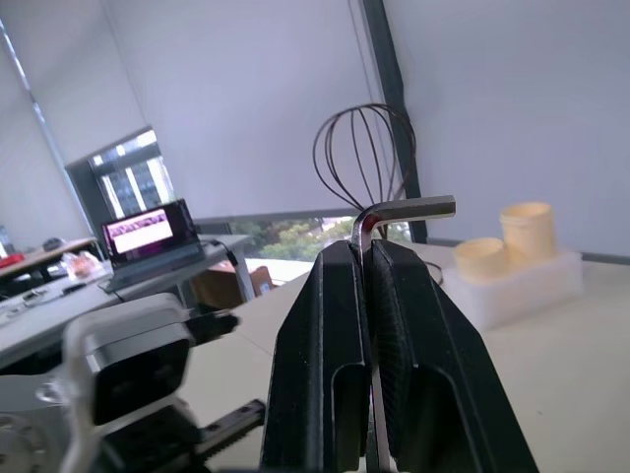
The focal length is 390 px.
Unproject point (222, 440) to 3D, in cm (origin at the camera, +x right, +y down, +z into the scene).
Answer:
(-5.1, 11.8, 22.5)

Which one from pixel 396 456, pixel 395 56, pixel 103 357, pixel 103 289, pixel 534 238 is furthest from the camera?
pixel 103 289

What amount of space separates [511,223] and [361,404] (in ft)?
1.557

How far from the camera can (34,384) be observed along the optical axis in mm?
200

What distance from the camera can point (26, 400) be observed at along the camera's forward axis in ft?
0.626

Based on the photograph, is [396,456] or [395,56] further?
[395,56]

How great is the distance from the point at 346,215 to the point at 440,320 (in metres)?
0.863

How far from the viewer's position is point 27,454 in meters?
0.181

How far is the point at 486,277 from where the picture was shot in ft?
1.493

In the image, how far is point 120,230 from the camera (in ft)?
4.446

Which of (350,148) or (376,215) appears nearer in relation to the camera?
(376,215)

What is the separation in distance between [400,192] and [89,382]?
715 mm

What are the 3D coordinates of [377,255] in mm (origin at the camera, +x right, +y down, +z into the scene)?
(15, 4, 87)

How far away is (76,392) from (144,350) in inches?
1.46

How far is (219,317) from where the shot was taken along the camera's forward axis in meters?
0.212

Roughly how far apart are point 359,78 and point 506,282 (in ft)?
1.738

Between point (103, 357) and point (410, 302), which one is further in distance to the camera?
point (103, 357)

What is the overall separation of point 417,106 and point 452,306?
2.516 ft

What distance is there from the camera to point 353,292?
0.239ft

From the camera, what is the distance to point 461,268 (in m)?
0.465

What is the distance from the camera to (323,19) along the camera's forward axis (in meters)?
0.807

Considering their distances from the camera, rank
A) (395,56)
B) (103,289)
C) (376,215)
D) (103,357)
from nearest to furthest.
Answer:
(376,215) → (103,357) → (395,56) → (103,289)

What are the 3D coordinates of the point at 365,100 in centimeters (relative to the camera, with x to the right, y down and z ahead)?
(11.6, -28.4, 80.7)
